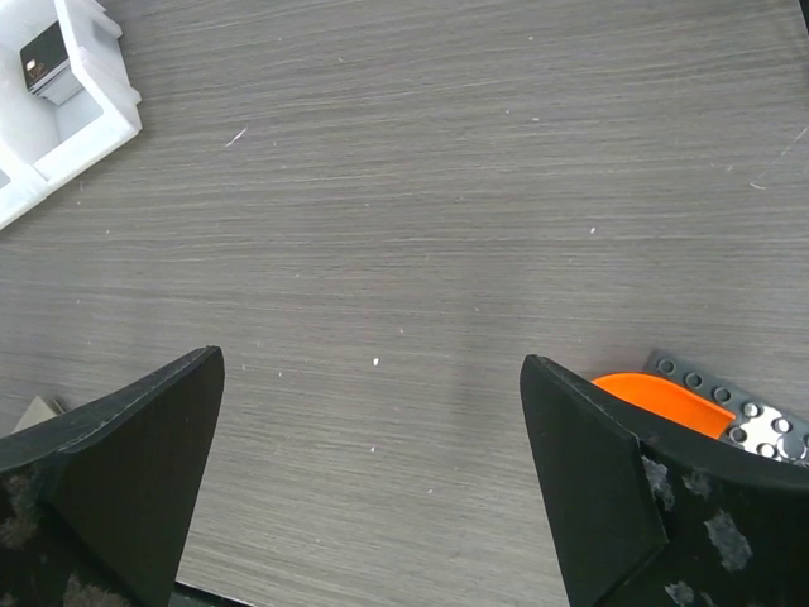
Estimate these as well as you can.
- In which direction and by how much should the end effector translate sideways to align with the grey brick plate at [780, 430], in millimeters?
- I'd say 221 millimeters to the right.
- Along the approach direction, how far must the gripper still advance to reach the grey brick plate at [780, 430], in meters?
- 0.053 meters more.
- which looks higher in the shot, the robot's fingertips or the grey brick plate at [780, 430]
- The robot's fingertips are higher in the shot.
